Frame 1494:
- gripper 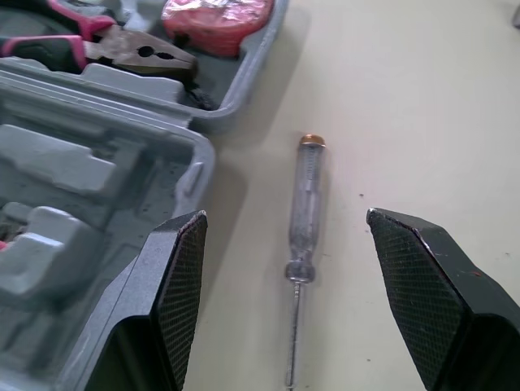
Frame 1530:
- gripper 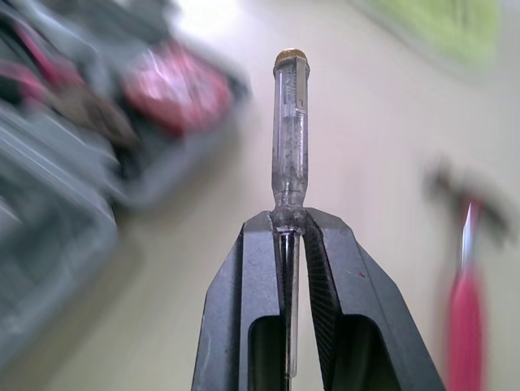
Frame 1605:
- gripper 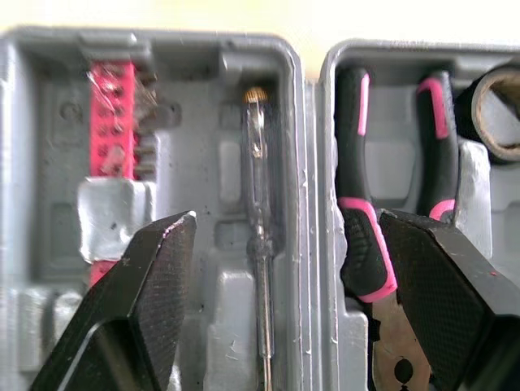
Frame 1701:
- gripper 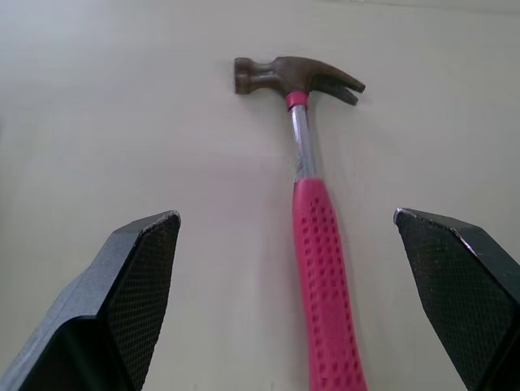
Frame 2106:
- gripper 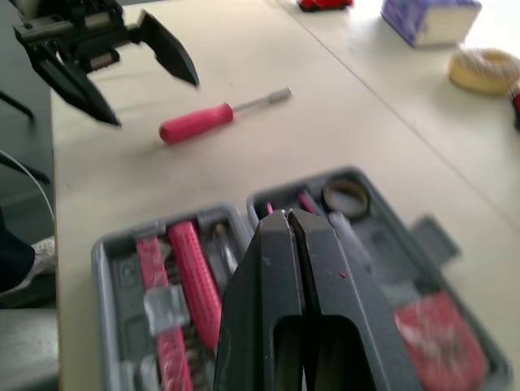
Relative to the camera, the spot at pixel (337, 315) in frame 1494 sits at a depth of 13 cm.
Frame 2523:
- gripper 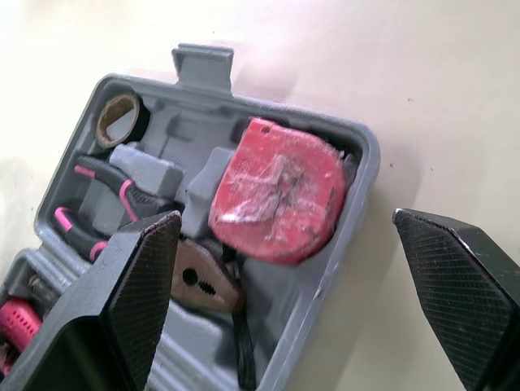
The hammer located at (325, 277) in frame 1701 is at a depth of 14 cm.
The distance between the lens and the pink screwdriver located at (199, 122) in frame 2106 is 35 cm.
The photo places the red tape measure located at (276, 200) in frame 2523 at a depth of 13 cm.
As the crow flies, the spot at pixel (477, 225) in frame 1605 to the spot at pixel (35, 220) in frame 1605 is 19 cm.
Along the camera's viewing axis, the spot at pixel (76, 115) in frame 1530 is 16 cm out.
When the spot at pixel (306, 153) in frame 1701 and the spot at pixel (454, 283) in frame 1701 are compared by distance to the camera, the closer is the spot at pixel (454, 283) in frame 1701.
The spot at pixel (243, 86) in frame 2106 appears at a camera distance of 42 cm.
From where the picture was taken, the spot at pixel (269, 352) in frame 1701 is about 14 cm away.
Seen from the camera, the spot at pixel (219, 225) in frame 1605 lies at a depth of 13 cm.
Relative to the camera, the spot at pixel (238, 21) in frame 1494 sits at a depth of 17 cm.
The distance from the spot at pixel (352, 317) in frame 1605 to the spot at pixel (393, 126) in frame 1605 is 9 cm.
